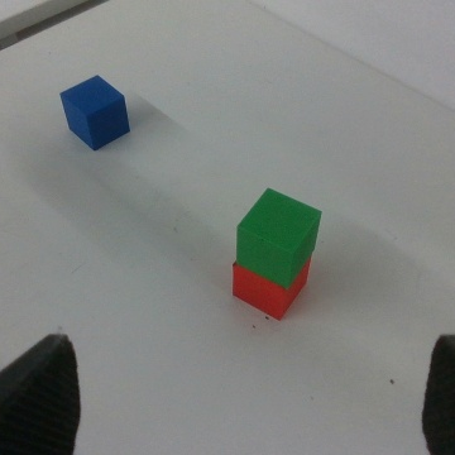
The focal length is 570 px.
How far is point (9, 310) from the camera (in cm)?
50.5
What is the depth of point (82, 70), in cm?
73.0
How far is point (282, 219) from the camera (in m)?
0.45
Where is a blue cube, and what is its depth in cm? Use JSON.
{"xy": [94, 111], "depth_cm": 60.2}
